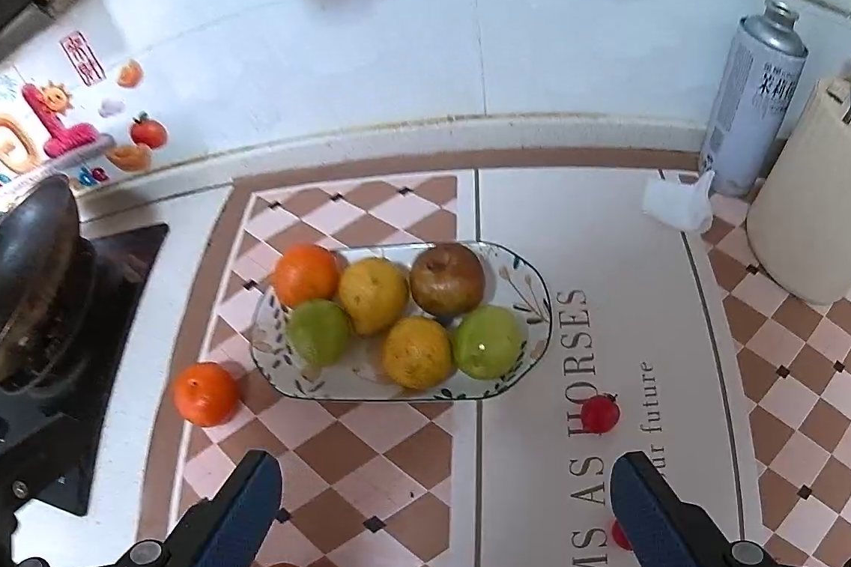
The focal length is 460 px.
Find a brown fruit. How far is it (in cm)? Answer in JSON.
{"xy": [445, 276], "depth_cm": 37.8}
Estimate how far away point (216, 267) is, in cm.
50.2
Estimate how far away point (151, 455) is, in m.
0.397
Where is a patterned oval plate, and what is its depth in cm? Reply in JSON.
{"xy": [515, 286], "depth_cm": 42.2}
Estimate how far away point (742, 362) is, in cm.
37.4
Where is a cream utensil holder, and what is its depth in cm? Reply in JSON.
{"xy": [831, 201], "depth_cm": 29.5}
